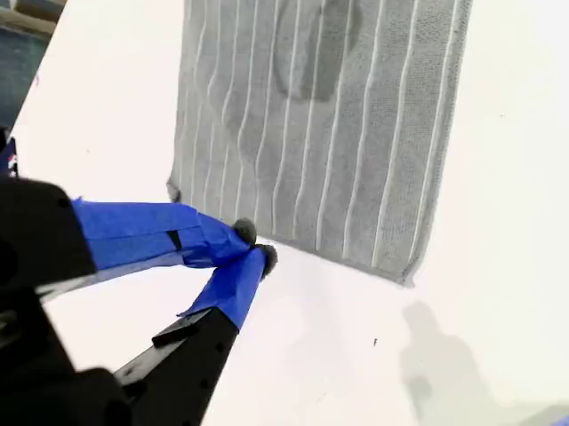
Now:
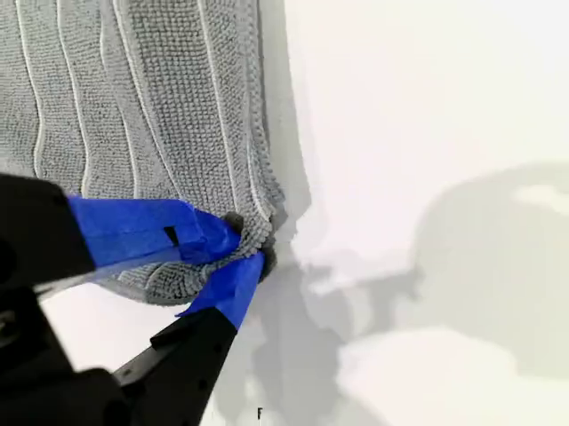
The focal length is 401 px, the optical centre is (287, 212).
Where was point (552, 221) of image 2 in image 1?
out of view
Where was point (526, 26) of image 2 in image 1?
out of view
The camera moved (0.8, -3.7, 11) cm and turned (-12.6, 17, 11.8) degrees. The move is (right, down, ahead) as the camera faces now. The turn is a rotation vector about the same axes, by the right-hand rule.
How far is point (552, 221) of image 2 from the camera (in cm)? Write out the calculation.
Match in image 1: out of view, so can't triangulate
Depth by eye: about 11.3 cm
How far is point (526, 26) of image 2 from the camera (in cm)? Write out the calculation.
Match in image 1: out of view, so can't triangulate
Depth by eye: about 10.1 cm
